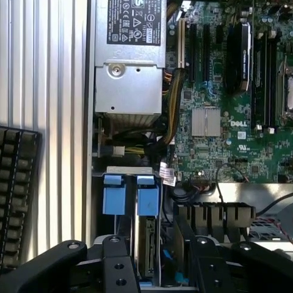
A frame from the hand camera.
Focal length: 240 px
The estimated depth of the disk at column 148, row 241 from the camera is 24.4 centimetres.
The estimated depth of the surface at column 7, row 142 from the camera is 34.9 centimetres.
The estimated depth of the surface at column 17, row 159 from the camera is 35.2 centimetres.
The estimated depth of the surface at column 177, row 64 from the camera is 36.9 centimetres.
The estimated depth of the surface at column 142, row 207 from the camera is 23.6 centimetres.
The estimated depth of the surface at column 278, row 61 from the camera is 39.1 centimetres.
